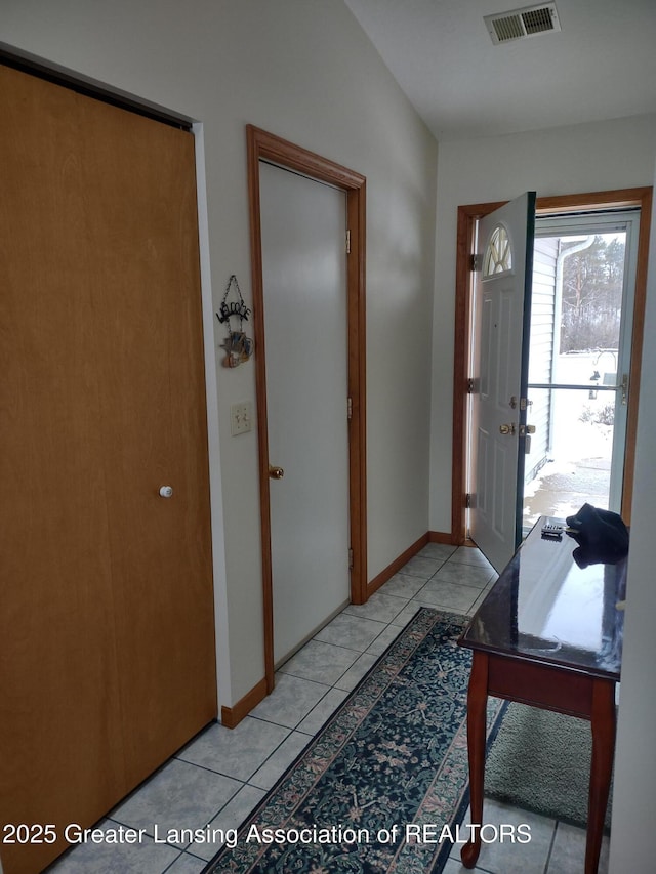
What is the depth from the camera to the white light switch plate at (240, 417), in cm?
222.5
